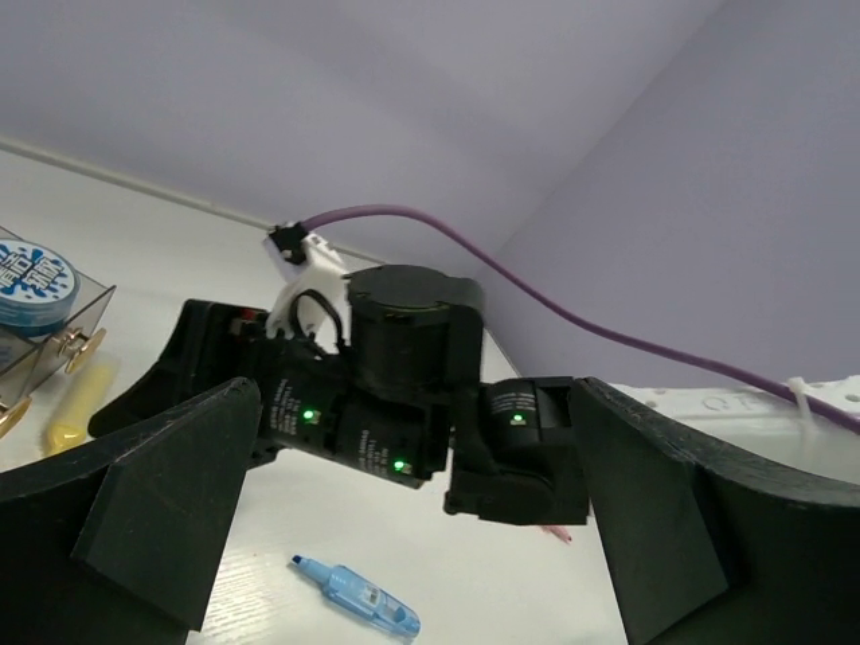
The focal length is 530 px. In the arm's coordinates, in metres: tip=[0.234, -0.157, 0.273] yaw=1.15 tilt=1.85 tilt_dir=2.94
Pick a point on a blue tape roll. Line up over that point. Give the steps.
Blue tape roll: pixel (40, 285)
Going straight down, the gripper lands: below the picture
Error right in the picture: about -0.164 m
Error up in the picture: about 0.181 m
Picture right, in the arm's axes = (cos(yaw), sin(yaw)) = (cos(1.15), sin(1.15)) = (0.408, 0.913)
Picture up, in the arm's axes = (-sin(yaw), cos(yaw)) = (-0.913, 0.408)
Move = error right * picture right + error up * picture up = -0.164 * (0.408, 0.913) + 0.181 * (-0.913, 0.408) = (-0.232, -0.076) m
Goal = tip + move = (0.234, -0.157) + (-0.232, -0.076) = (0.002, -0.233) m
Distance to move = sqrt((-0.232)^2 + (-0.076)^2) = 0.244 m
Lined up before the move (within 0.02 m)? 0.244 >= 0.02, so no
